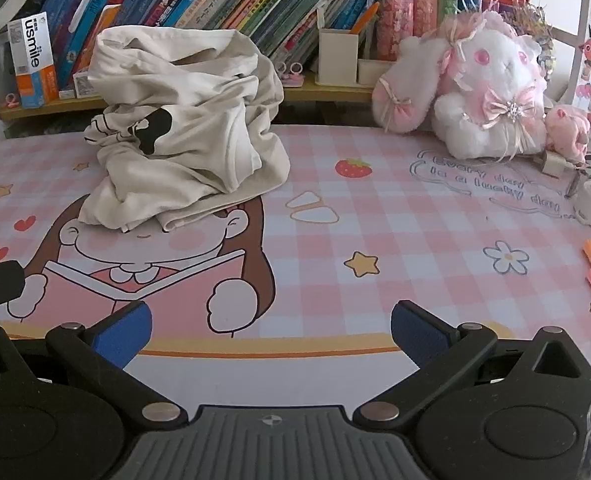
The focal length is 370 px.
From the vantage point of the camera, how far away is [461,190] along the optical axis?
345 mm

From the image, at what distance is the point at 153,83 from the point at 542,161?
1.505ft

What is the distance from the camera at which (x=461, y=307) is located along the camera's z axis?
23.4 centimetres

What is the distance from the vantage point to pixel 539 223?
12.06 inches

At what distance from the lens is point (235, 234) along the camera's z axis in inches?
11.30

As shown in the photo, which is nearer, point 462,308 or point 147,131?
point 462,308

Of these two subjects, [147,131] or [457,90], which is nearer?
[147,131]

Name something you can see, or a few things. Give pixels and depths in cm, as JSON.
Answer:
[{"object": "crumpled cream shirt", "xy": [187, 133], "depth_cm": 30.0}]

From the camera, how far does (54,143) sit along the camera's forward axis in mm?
415

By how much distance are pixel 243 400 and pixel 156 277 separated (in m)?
0.112

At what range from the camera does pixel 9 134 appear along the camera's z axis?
0.470 m

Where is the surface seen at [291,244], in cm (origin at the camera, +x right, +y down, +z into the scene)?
(-0.3, 0.3, 28.1)

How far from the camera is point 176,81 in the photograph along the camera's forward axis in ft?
1.050

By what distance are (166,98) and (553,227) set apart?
0.400 meters

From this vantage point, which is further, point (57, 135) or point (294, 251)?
point (57, 135)

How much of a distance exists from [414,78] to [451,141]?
85 mm

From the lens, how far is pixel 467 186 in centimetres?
35.1

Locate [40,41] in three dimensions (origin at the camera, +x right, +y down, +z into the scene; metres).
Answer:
(-0.371, -0.288, 0.393)
